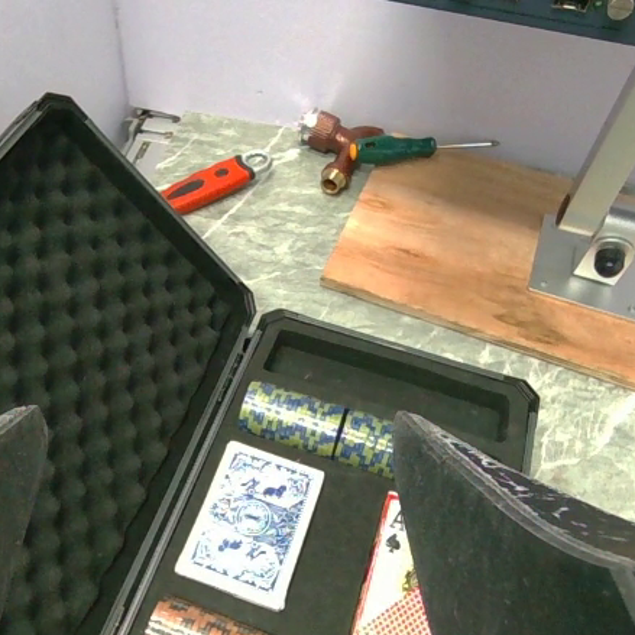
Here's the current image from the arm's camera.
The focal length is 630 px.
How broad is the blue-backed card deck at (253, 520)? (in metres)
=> Looks like 0.06m.
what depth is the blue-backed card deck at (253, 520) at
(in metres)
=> I'd say 0.38m.
